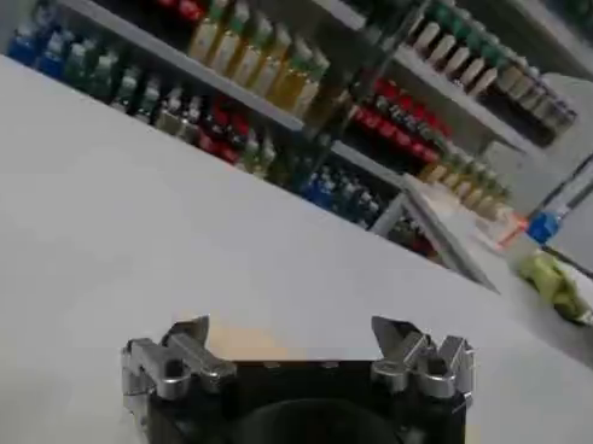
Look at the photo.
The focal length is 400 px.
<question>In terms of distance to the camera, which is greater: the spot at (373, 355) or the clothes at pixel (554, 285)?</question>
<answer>The clothes at pixel (554, 285) is more distant.</answer>
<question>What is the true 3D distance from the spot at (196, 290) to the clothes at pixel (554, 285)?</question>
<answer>My estimate is 107.7 cm.</answer>
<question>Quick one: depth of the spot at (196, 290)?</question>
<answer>Around 33.2 cm.</answer>
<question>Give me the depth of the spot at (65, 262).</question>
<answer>It's about 27.4 cm away.</answer>
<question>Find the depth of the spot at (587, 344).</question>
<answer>Roughly 96.0 cm from the viewpoint.</answer>
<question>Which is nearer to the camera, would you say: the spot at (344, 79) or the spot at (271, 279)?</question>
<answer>The spot at (271, 279) is the nearer one.</answer>
